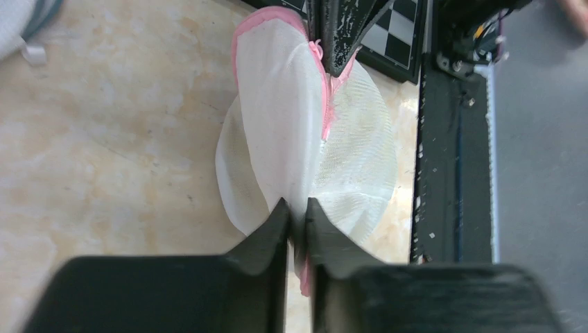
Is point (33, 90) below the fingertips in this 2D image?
no
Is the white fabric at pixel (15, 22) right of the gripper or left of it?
left
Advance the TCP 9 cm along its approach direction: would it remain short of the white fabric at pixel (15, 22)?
yes
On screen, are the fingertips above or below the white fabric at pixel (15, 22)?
below
